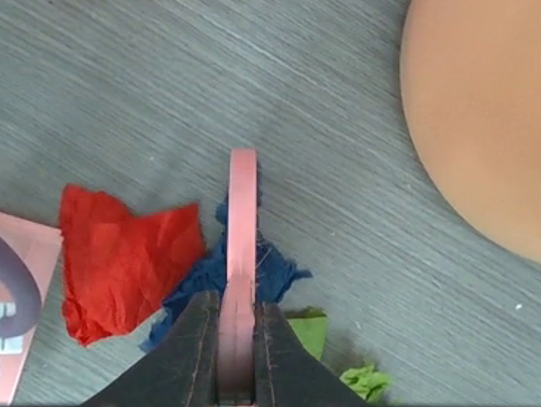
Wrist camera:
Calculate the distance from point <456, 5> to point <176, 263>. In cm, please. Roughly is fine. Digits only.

17

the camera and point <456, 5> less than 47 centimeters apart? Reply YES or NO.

YES

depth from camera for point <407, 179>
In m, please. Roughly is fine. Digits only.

0.32

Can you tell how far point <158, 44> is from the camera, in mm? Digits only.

311

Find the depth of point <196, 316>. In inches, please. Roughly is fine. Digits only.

5

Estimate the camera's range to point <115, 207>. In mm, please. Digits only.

297

